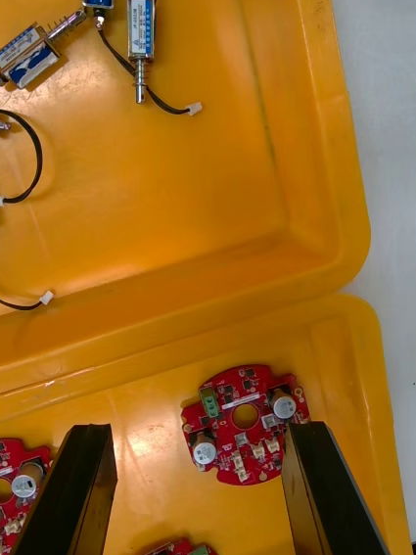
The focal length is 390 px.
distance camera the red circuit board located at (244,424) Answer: Roughly 290 mm.
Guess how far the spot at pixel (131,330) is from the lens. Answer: Roughly 191 mm.
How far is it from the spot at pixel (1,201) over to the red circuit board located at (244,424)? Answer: Roughly 222 mm.
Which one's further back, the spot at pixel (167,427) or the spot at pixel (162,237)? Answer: The spot at pixel (167,427).
